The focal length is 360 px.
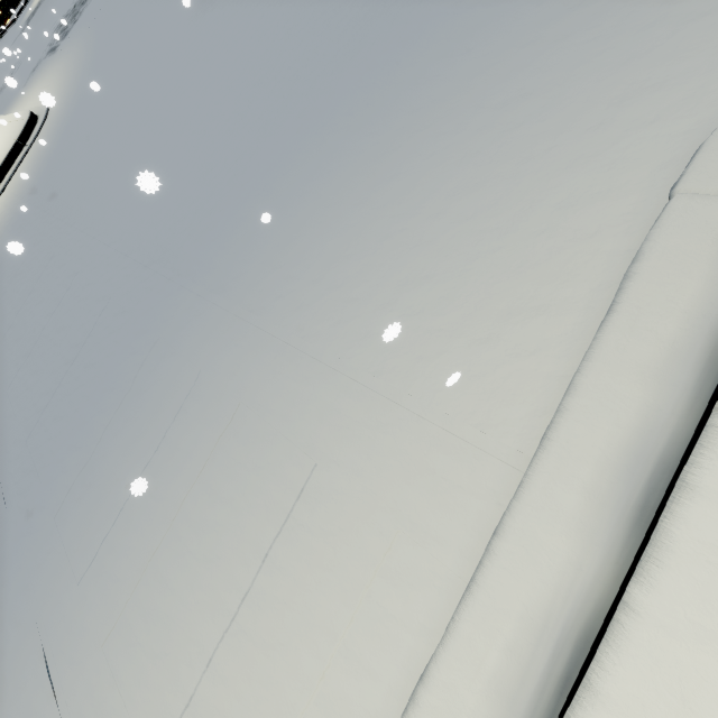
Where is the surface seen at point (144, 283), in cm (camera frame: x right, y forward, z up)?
(-231, 386, 81)

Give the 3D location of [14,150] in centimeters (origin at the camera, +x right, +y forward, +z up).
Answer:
(-974, 1014, 588)

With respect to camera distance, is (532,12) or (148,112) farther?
(148,112)

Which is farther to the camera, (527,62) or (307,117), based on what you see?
(307,117)

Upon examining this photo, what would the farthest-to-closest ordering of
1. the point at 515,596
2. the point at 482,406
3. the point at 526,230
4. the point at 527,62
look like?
the point at 527,62 > the point at 526,230 > the point at 482,406 > the point at 515,596

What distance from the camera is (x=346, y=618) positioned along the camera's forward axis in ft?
5.54

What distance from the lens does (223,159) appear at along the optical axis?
386 centimetres

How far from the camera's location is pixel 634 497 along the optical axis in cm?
126

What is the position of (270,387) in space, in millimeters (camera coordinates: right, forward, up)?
(-594, 2420, -193)

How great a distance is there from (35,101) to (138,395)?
16.3m

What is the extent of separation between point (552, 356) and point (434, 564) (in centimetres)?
106

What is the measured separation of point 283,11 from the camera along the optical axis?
14.3ft

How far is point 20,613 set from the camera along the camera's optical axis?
3.02 m

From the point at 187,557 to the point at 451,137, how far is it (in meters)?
3.21

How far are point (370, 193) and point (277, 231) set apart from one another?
864mm

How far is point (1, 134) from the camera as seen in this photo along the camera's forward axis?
12242mm

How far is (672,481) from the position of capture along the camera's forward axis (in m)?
1.24

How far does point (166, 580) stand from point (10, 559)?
2.36 meters

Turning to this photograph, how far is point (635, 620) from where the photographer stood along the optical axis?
1.00 metres

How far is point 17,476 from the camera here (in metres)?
3.91

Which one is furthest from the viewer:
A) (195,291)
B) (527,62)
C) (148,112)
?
(148,112)

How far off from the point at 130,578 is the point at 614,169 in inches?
151

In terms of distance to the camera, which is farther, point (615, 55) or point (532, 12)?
point (532, 12)
